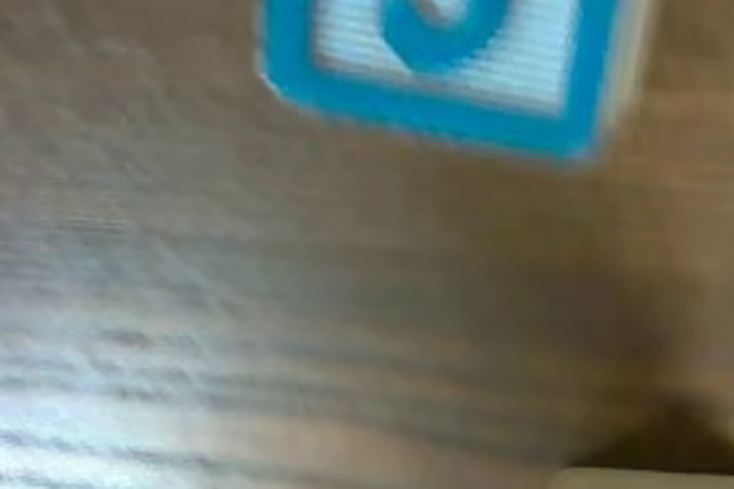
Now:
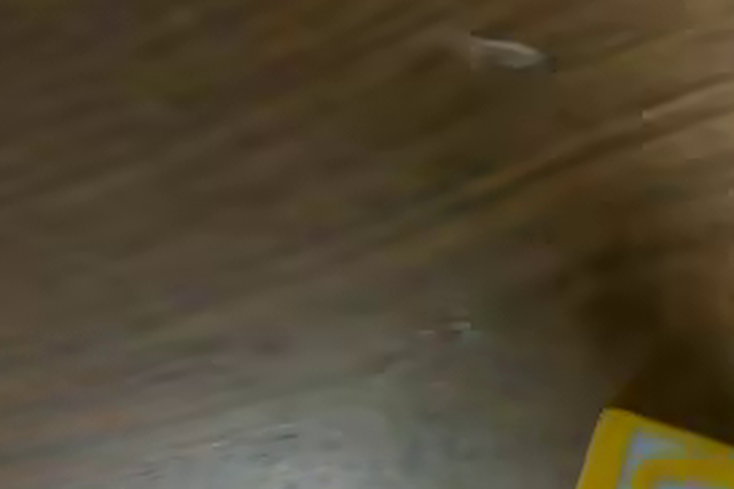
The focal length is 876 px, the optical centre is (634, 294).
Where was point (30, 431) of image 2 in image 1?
out of view
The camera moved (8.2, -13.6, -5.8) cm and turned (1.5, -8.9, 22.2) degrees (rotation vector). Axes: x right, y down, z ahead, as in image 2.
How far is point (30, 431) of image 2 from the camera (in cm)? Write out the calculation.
In image 1: out of view, so can't triangulate
Depth ≈ 13.4 cm
